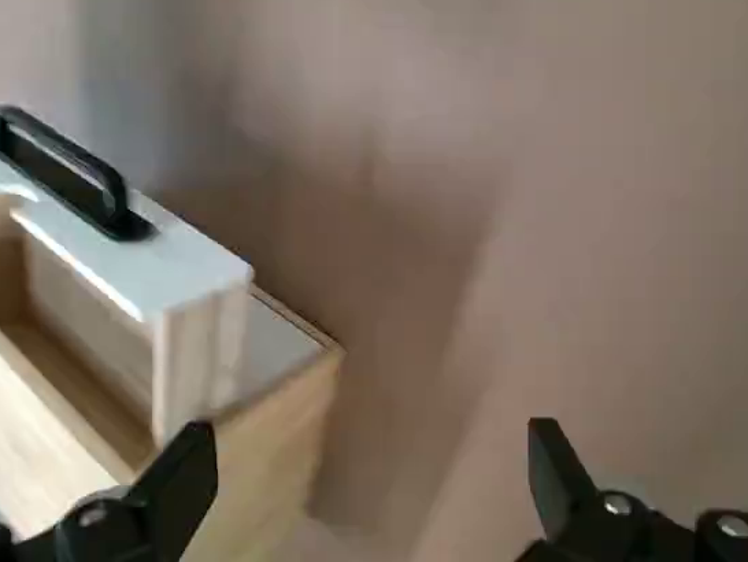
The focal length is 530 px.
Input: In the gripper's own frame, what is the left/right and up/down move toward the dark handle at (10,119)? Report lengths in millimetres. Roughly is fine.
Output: 295 left, then 113 up
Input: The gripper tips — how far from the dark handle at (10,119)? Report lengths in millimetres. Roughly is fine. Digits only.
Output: 409
